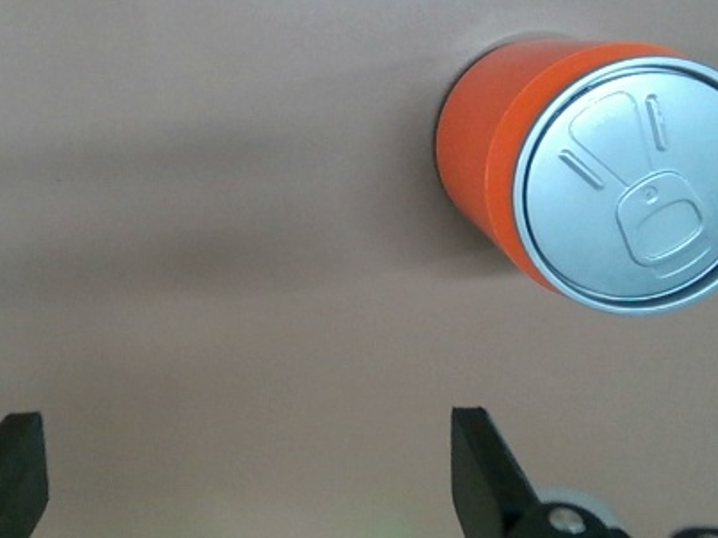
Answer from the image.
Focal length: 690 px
The end effector points straight at the grey lid at (649, 166) after shifting 23 centimetres to the right and 3 centimetres up.
The axial distance from the jaws to the grey lid at (649, 166) is 26 centimetres.
